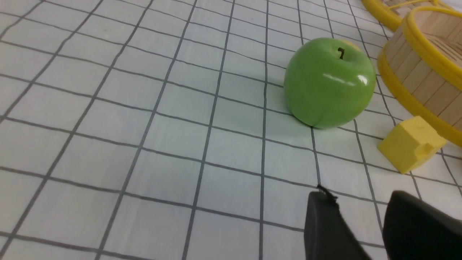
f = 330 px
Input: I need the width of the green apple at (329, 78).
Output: 7.9 cm
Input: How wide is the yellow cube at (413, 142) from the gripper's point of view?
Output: 4.9 cm
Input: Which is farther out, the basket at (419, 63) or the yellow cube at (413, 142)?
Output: the basket
